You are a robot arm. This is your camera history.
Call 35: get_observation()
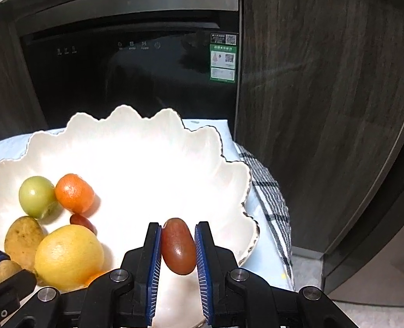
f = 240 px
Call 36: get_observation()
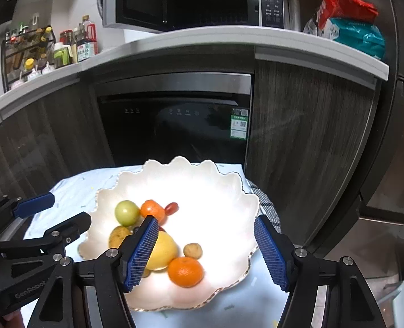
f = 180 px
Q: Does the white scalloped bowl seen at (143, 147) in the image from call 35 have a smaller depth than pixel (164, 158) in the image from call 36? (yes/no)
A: Yes
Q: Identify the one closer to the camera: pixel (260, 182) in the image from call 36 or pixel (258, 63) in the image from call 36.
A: Pixel (258, 63) in the image from call 36
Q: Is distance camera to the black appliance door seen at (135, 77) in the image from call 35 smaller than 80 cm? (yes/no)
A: Yes
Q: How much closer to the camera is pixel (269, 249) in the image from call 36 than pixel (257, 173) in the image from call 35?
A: 21.5 cm
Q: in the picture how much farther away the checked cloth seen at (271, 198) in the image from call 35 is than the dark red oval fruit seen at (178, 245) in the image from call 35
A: Roughly 15.6 cm
